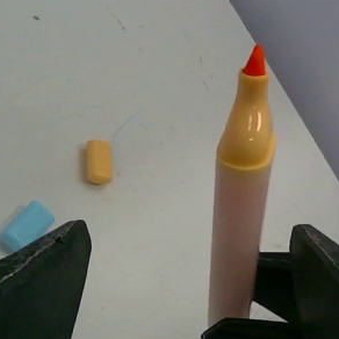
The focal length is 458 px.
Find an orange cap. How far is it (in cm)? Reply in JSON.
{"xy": [97, 160], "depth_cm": 41.7}
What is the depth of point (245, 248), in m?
0.13
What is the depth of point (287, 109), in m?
0.72
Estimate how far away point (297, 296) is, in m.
0.13
